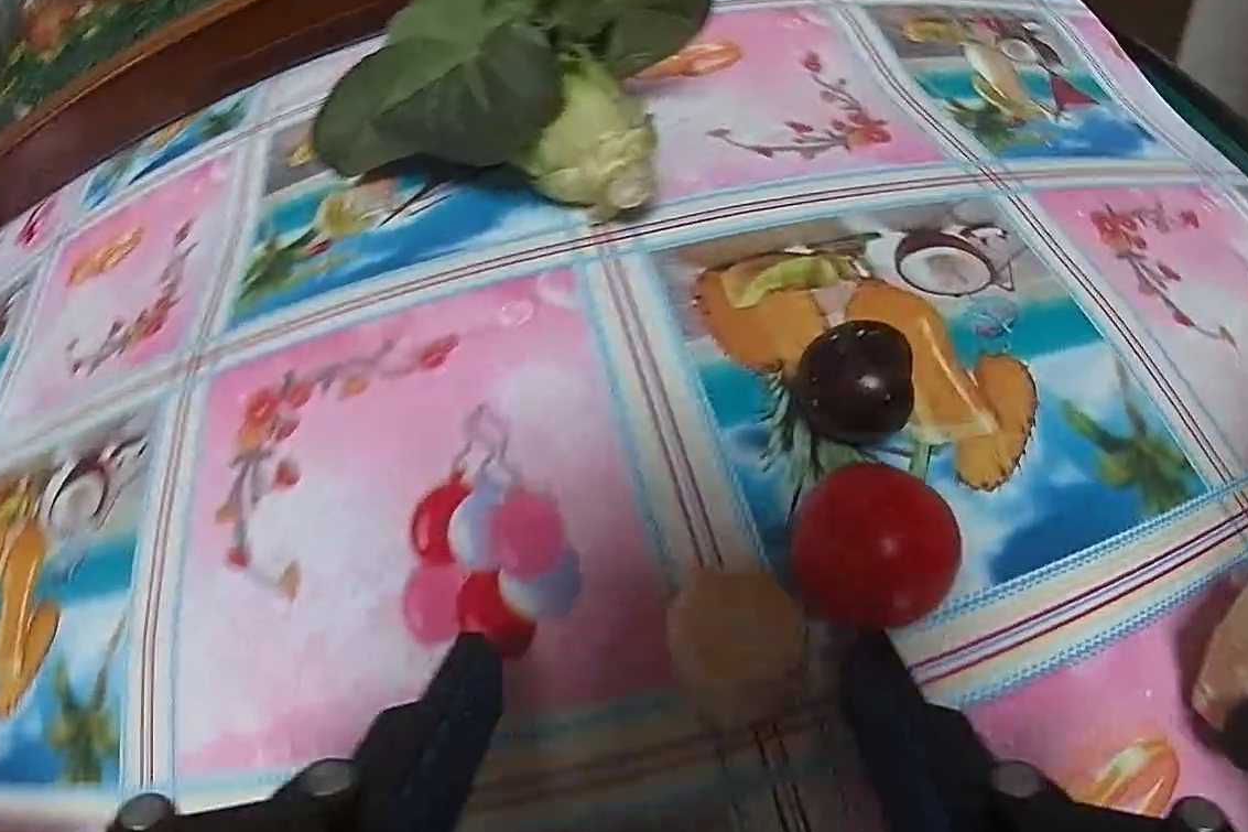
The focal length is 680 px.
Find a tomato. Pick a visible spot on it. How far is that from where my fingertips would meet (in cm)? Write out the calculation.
Where the fingertips would meet: at (668, 644), depth ≈ 13.1 cm
Tomato: at (871, 542), depth ≈ 10.8 cm
Forward = object depth - fingertip depth = 10.8 - 13.1 = -2.3 cm
Right of the fingertips ≈ 3.4 cm
Down from the fingertips ≈ -2.2 cm
Straight-line distance = √(forward² + right² + down²) = √((-2.3)² + 3.4² + (-2.2)²) = 4.7 cm
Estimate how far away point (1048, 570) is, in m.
0.13
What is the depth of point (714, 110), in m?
0.24
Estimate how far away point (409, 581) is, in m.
0.14
